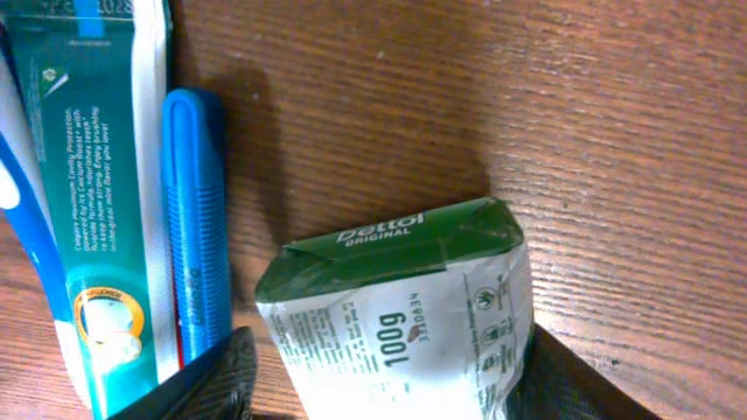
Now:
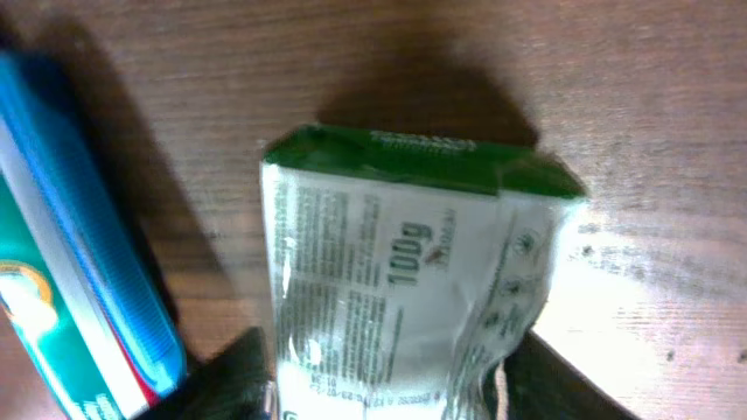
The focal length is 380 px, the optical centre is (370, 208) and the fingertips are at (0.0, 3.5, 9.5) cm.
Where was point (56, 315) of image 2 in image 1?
[138, 349]
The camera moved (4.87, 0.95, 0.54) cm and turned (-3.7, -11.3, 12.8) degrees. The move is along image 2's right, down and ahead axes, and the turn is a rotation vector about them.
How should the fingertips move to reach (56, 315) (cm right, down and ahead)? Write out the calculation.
Match in image 1: (138, 349)
Lens distortion: small
Without the rotation = (138, 349) rotated by (3.7, 11.3, -12.8) degrees = (264, 346)
Disparity in x = 264 - 56 = 208 px
Pixels from centre = 264 - 370 = -106 px
Depth = (focal length * move right - pixels from centre * move ahead) / disparity = (380 * 4.87 - (-106) * 0.54) / 208 = (1850.6 - (-57.24)) / 208 = 1907.84 / 208 = 9.2 cm
Right of the camera = (x - centre x) * depth / focal length = (56 - 370) * 9.2 / 380 = -7.6 cm
Down from the camera = (y - centre y) * depth / focal length = (315 - 208) * 9.2 / 380 = 2.6 cm
From the fingertips = (right, down, depth) - fingertips = (-7.6, 2.6, 9.2) - (0.0, 3.5, 9.5) = (-7.6, -0.9, -0.3) cm
Between the fingers? no
